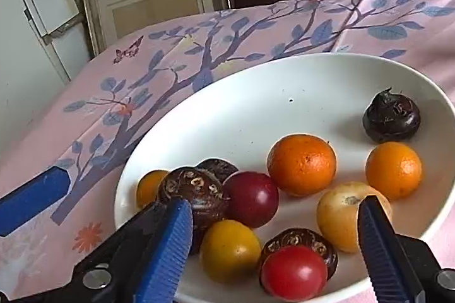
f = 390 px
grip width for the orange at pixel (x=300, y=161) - 4.5 cm
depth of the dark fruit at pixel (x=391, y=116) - 27.4 cm
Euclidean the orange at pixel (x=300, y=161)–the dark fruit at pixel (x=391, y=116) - 7.9 cm
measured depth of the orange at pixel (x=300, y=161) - 24.6 cm
